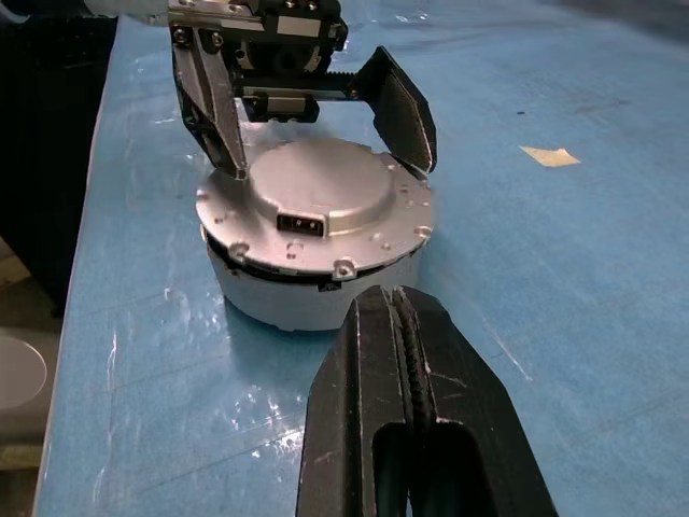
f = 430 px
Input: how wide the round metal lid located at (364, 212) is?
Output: 8.8 cm
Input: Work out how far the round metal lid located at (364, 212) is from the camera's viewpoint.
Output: 15.1 cm
